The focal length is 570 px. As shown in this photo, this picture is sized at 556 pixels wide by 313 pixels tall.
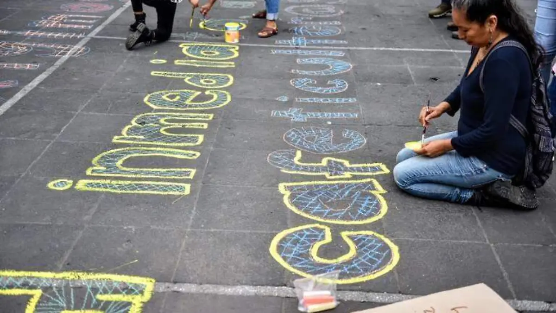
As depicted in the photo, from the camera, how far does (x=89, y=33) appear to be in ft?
23.5

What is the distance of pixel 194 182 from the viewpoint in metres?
3.88

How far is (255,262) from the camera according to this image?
10.1ft

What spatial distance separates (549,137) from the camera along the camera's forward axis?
3.46m

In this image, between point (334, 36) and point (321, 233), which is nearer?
point (321, 233)

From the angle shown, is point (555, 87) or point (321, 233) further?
point (555, 87)

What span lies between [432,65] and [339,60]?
1047mm

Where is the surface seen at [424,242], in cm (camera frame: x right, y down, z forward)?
(85, 50, 329)

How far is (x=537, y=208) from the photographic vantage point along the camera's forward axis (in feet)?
12.1

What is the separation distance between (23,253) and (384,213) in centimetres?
211

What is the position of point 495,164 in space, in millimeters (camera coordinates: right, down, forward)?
(1347, 52, 3518)

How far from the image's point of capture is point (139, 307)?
2.74 meters

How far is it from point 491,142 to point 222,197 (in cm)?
171

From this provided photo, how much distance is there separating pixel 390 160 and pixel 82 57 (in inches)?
151

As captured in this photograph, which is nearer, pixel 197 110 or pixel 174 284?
pixel 174 284

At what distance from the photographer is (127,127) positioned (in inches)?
183

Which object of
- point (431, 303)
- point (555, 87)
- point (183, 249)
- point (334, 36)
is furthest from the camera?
point (334, 36)

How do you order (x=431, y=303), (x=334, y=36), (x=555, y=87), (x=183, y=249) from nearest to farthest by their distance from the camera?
(x=431, y=303) < (x=183, y=249) < (x=555, y=87) < (x=334, y=36)

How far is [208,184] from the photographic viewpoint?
3.86m

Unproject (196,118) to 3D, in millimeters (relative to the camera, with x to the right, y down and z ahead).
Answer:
(-698, -330, 4887)

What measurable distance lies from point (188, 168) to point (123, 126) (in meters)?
0.94

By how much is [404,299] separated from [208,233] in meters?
1.17

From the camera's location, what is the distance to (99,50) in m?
6.55
